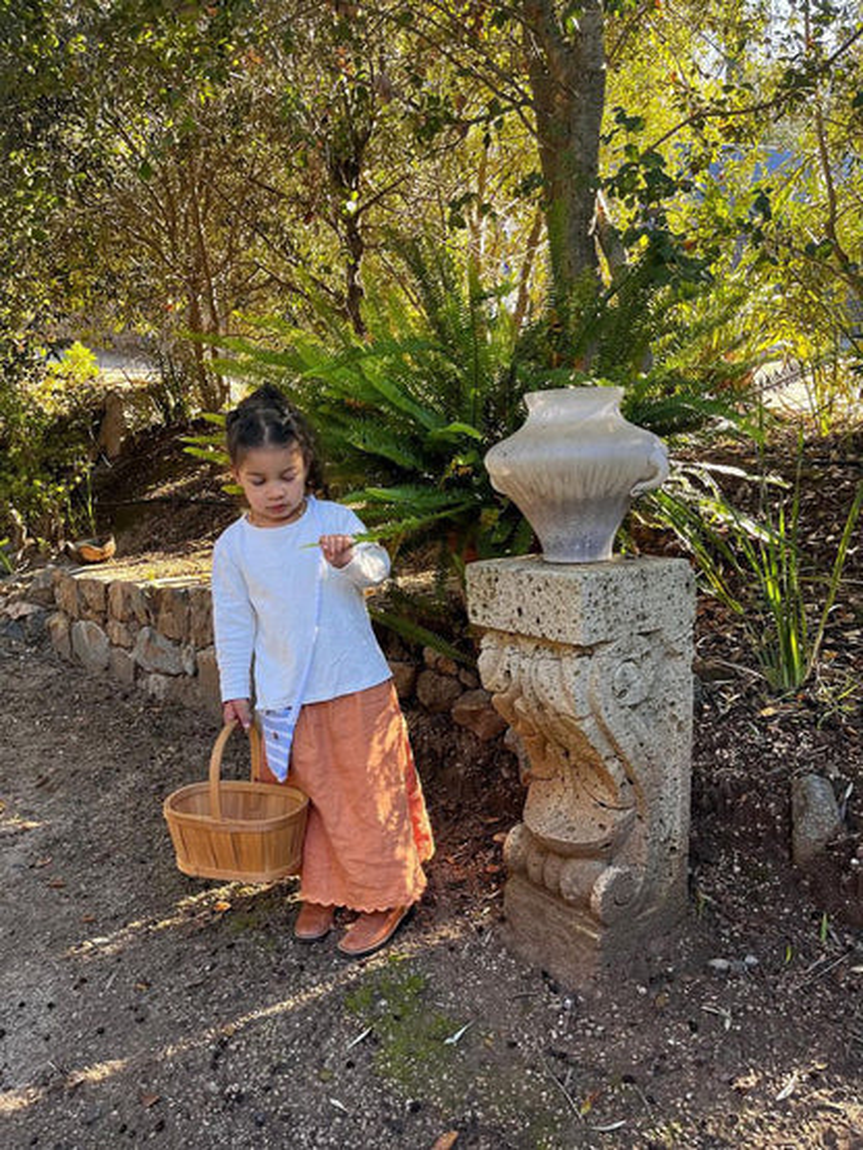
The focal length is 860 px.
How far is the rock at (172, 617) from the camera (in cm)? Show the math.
Edges: (173, 586), (171, 640)
Actual span ≈ 26.5 cm
Span in pixels = √((173 − 171)² + (640 − 586)²) = 54 px
Depth = focal length × actual span ÷ span in pixels = 860 × 26.5 ÷ 54 = 422.0 cm
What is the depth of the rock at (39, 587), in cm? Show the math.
Edges: (45, 567), (45, 607)
Actual span ≈ 24.5 cm
Span in pixels = 607 − 567 = 40 px
Depth = focal length × actual span ÷ span in pixels = 860 × 24.5 ÷ 40 = 526.8 cm
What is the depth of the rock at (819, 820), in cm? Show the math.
Edges: (808, 773), (809, 863)
Actual span ≈ 22.3 cm
Span in pixels = √((809 − 808)² + (863 − 773)²) = 90 px
Depth = focal length × actual span ÷ span in pixels = 860 × 22.3 ÷ 90 = 213.1 cm
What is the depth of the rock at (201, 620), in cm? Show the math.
Edges: (200, 584), (200, 649)
Actual span ≈ 30.5 cm
Span in pixels = 649 − 584 = 65 px
Depth = focal length × actual span ÷ span in pixels = 860 × 30.5 ÷ 65 = 403.5 cm
